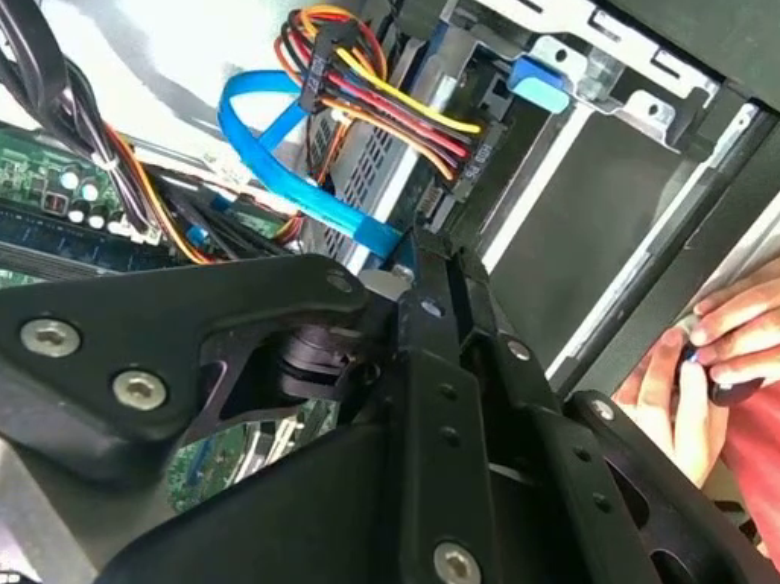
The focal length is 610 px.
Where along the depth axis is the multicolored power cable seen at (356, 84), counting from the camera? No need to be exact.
about 16cm
